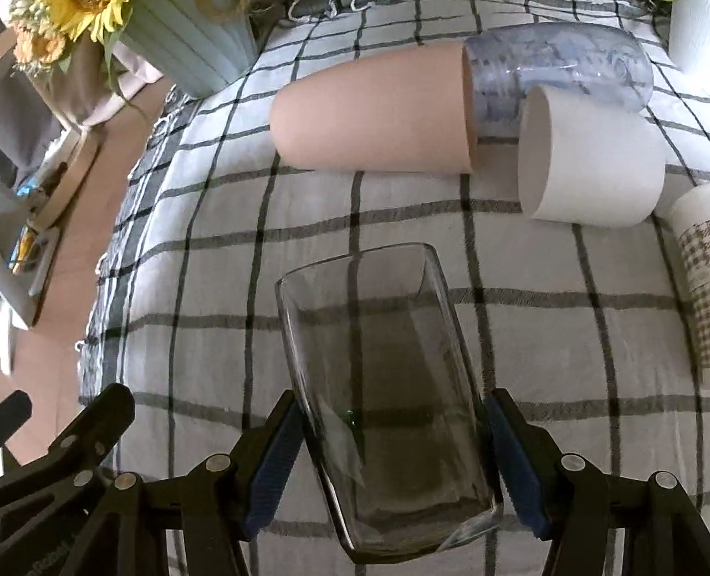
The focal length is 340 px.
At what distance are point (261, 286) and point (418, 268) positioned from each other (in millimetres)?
100

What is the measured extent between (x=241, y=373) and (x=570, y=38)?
0.889 feet

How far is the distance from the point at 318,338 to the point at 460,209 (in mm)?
108

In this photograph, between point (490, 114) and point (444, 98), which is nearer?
point (444, 98)

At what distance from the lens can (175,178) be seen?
0.255 metres

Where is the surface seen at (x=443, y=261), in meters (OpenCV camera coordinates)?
(0.044, -0.013, 0.165)

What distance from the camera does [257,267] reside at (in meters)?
0.195

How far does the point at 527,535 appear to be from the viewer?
106 millimetres

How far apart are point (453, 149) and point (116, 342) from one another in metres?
0.259

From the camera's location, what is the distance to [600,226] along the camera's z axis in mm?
147

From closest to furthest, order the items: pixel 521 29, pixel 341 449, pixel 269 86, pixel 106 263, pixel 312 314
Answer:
1. pixel 341 449
2. pixel 312 314
3. pixel 521 29
4. pixel 106 263
5. pixel 269 86

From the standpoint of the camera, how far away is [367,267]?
0.125 meters

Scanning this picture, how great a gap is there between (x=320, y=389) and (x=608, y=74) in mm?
228

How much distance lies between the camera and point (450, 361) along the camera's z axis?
0.352ft

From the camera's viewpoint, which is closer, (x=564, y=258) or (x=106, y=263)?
(x=564, y=258)

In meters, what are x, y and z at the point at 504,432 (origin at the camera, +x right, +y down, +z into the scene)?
(0.042, 0.042, 0.084)

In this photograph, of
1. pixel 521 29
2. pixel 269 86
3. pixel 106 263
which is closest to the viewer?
pixel 521 29

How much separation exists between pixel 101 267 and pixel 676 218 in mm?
425

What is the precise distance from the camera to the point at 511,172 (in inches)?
6.84

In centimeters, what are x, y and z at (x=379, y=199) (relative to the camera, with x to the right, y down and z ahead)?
(1.3, -5.0, 18.9)

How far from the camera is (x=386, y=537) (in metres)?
0.081

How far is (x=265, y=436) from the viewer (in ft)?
0.282

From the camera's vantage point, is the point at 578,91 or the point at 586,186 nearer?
the point at 586,186
